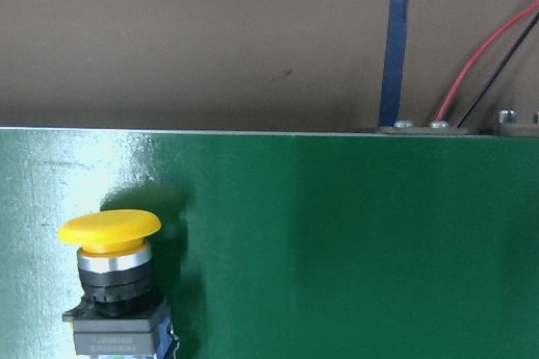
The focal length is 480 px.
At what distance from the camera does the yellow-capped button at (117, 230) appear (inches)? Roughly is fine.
~7 in
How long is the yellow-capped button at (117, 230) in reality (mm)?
~39 mm
